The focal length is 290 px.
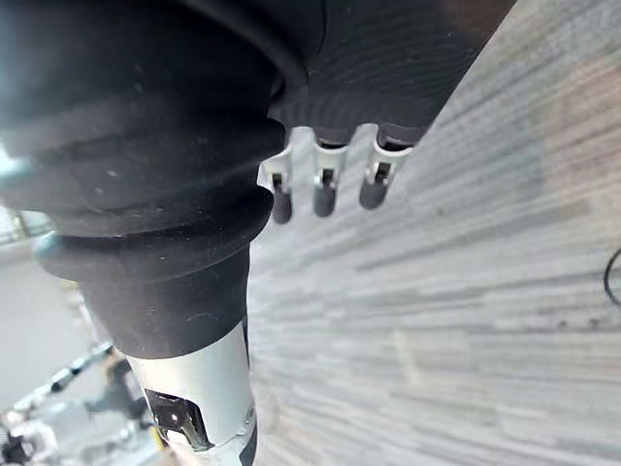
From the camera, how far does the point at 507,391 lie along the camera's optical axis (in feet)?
2.08

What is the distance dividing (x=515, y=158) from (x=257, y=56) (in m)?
0.58

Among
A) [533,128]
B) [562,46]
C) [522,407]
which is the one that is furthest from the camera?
[522,407]

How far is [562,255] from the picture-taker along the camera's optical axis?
486mm

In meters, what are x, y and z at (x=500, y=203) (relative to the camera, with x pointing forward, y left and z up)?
(0.530, -0.356, 0.073)

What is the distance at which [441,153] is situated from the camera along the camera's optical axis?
57.6 cm

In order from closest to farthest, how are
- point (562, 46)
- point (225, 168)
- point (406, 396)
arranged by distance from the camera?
point (225, 168), point (562, 46), point (406, 396)

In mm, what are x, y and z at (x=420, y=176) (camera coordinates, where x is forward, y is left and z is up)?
(623, -249, 143)

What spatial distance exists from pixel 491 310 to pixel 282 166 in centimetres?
62.0

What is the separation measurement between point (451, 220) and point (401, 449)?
819 mm

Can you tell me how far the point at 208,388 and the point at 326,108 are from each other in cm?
9.1

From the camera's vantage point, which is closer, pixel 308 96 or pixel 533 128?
pixel 308 96

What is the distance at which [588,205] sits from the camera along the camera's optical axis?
0.44 meters

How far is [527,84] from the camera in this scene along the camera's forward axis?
44.9 cm

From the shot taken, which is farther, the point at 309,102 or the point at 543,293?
the point at 543,293

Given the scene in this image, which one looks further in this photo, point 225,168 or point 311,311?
point 311,311

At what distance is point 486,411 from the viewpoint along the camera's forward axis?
2.270ft

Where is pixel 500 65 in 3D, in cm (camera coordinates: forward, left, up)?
(46.5, -31.4, 28.4)

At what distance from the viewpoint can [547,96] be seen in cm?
43.6

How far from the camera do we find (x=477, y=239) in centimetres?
57.9

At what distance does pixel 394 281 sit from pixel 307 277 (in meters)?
0.36

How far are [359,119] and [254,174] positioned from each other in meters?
0.06

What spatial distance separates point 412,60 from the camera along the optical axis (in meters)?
0.08
